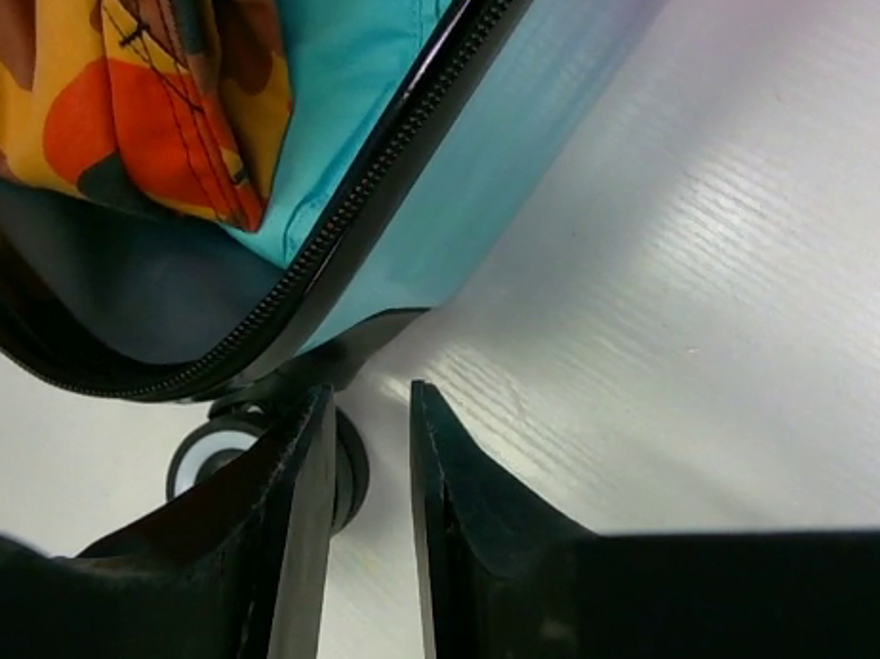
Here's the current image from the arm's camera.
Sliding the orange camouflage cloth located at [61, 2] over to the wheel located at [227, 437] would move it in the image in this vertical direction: down.
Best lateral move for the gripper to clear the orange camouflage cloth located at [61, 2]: right.
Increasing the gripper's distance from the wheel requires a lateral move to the right.
